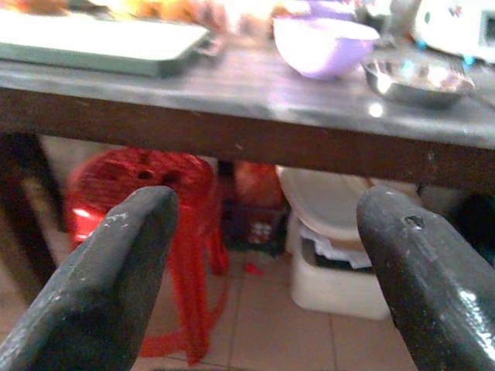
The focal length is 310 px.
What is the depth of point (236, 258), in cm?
106.2
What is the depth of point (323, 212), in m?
0.845
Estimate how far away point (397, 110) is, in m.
0.352
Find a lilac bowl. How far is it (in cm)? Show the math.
Position in the image: (322, 48)
Edge pixels: (278, 48), (372, 50)
Span in pixels = sqrt((372 - 278)**2 + (50 - 48)**2) = 94 px
Physical span ~ 12.4 cm
Distance from the camera = focal length * physical span / span in pixels = 310 * 12.4 / 94 = 40.9 cm
